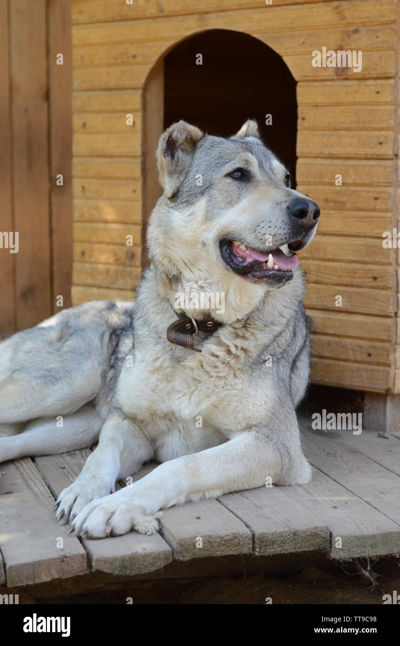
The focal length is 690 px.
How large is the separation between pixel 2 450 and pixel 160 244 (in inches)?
50.1

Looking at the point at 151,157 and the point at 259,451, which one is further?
the point at 151,157

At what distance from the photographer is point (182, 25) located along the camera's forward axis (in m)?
4.32

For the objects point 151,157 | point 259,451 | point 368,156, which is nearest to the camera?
point 259,451

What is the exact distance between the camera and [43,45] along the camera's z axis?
5711mm

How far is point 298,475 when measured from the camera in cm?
315

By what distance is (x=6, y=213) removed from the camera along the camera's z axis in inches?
230

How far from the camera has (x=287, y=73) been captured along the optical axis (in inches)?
275

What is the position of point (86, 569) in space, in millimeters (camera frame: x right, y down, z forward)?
(-404, 878, 2445)

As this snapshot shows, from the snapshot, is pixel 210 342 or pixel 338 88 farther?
pixel 338 88

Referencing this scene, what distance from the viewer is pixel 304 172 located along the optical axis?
161 inches

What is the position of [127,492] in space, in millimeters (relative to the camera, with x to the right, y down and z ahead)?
(-283, 667, 2697)

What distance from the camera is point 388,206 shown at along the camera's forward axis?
3.85m

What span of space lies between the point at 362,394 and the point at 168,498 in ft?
6.09

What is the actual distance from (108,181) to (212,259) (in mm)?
1987

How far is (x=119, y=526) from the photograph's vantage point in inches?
101

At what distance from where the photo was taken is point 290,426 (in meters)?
3.15

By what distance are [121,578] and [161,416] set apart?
0.75 meters

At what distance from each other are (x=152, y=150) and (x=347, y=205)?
1.44 meters

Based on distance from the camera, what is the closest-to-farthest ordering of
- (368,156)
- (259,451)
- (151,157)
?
1. (259,451)
2. (368,156)
3. (151,157)

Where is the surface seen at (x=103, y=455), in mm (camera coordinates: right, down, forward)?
(-426, 583, 3027)

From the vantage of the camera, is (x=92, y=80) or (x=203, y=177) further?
(x=92, y=80)

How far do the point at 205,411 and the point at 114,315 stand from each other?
3.65ft
